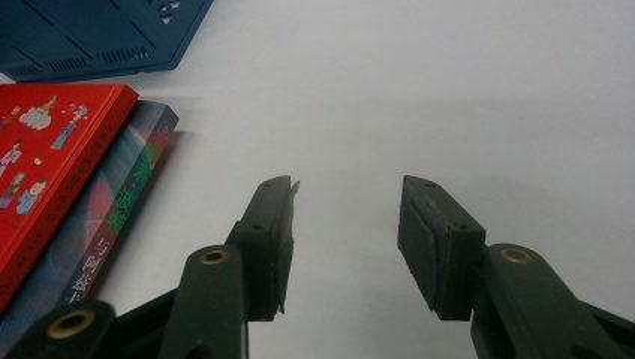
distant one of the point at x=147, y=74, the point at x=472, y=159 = point at x=147, y=74
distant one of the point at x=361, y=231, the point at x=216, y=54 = point at x=216, y=54
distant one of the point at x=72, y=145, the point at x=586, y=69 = point at x=72, y=145
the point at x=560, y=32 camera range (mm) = 169
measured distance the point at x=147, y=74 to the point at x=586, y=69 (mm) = 316
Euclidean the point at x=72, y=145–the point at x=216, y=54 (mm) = 129
